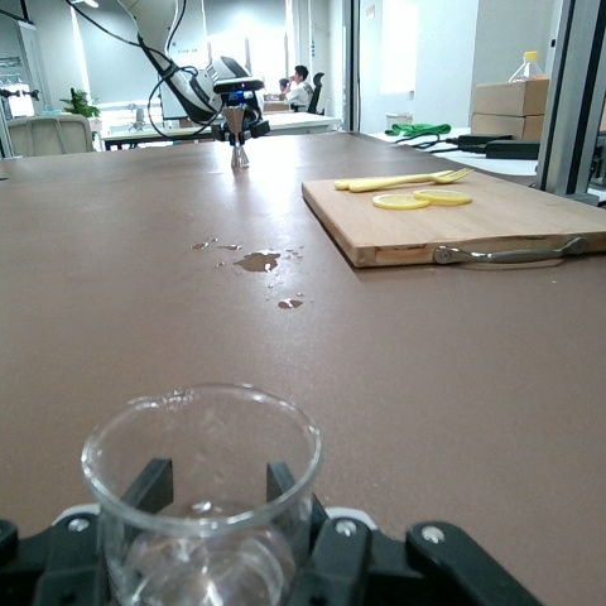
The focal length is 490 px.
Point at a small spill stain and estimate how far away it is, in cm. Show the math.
Pixel: (263, 259)
Edges: (239, 260), (275, 260)
Size in pixels = 275 - 239 = 36 px
Real size ≈ 3.1 cm
Depth = focal length · real size / size in pixels = 490 · 3.1 / 36 = 42.2 cm
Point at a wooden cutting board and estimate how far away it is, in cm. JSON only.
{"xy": [508, 215], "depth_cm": 42.9}
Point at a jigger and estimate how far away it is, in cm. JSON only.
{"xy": [235, 114], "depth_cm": 94.0}
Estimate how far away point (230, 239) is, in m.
0.479
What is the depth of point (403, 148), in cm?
110.7
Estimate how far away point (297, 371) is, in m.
0.240
